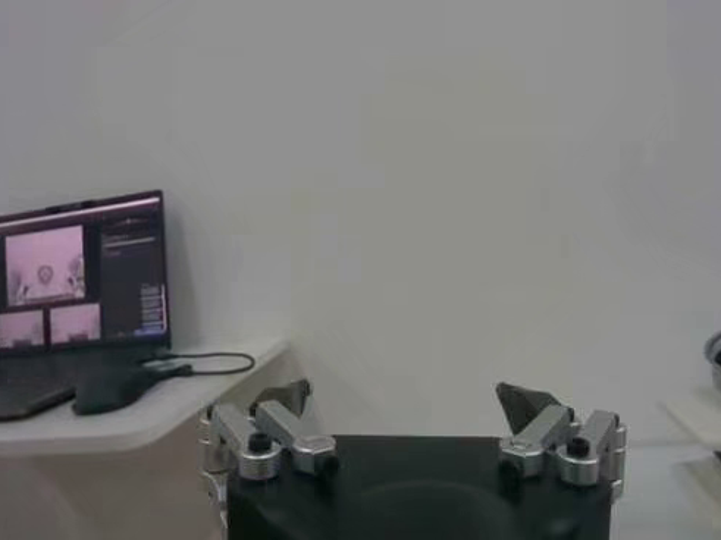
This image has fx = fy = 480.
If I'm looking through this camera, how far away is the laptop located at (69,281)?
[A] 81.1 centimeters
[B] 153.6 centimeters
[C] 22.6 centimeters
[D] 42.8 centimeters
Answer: [A] 81.1 centimeters
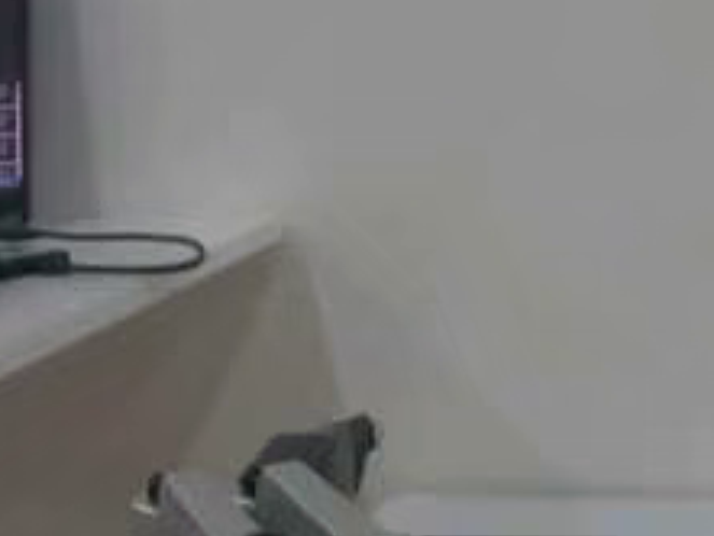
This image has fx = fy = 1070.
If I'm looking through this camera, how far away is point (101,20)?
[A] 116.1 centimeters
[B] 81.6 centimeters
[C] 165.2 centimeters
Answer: [B] 81.6 centimeters
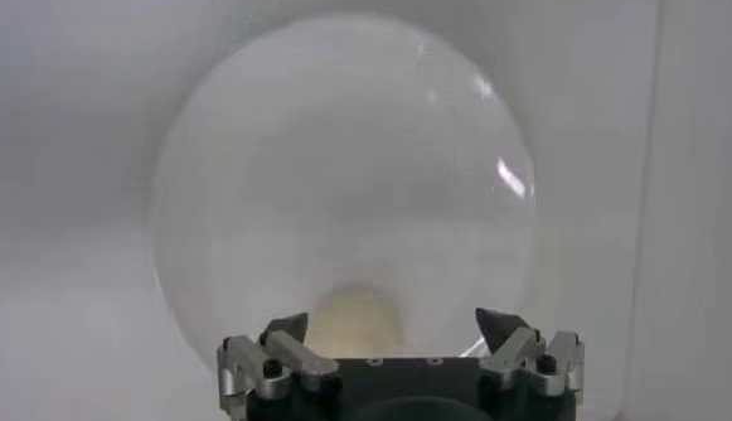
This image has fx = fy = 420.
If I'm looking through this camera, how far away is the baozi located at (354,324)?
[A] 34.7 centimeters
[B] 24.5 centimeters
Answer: [A] 34.7 centimeters
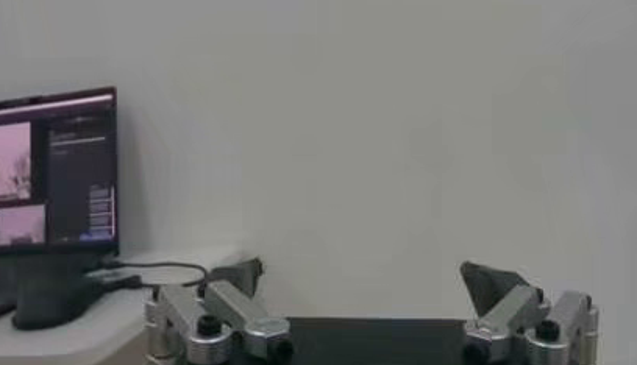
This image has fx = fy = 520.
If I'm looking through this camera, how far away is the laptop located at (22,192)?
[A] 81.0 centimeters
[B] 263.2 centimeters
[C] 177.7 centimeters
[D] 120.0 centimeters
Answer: [A] 81.0 centimeters
